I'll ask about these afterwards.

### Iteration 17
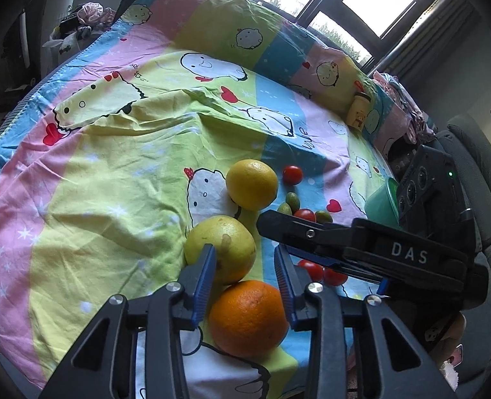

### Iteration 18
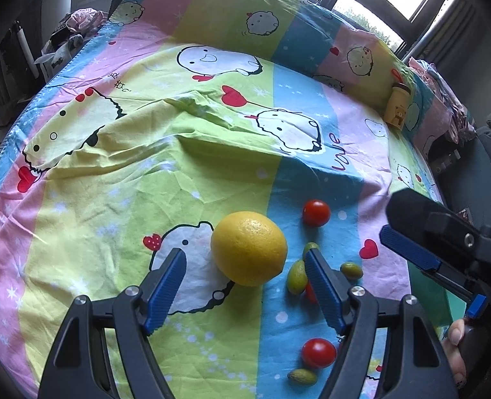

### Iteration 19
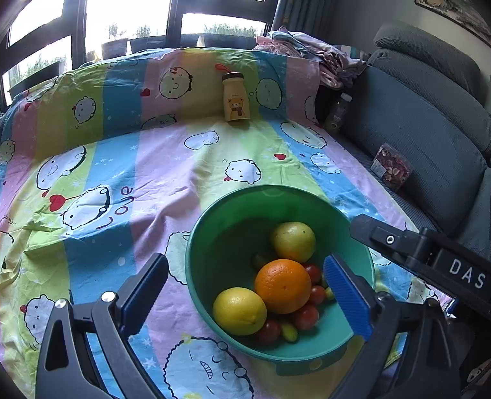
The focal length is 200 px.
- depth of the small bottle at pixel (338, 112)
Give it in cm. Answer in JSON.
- {"estimate_cm": 58.6}
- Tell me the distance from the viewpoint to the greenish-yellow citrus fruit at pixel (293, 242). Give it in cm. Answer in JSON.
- {"estimate_cm": 22.8}
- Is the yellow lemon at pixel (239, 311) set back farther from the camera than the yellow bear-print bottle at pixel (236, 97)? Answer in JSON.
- {"estimate": false}
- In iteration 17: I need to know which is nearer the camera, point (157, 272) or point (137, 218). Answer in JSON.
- {"estimate": "point (157, 272)"}
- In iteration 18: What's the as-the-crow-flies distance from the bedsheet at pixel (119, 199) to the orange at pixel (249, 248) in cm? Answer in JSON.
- {"estimate_cm": 11.2}
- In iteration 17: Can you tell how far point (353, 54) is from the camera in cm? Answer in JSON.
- {"estimate_cm": 105.3}
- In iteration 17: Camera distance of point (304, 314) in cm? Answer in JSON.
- {"estimate_cm": 6.7}
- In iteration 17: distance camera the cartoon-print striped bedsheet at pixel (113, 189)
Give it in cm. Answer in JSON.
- {"estimate_cm": 15.8}
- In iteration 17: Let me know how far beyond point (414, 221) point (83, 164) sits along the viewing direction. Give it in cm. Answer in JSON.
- {"estimate_cm": 4.5}
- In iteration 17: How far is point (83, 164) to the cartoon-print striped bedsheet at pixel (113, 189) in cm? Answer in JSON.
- {"estimate_cm": 5.4}
